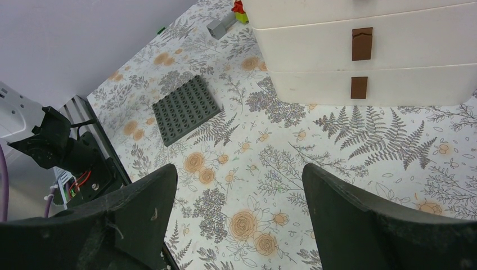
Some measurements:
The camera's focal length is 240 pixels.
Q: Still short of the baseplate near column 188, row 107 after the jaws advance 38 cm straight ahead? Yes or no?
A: No
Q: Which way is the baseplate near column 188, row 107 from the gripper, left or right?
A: Left
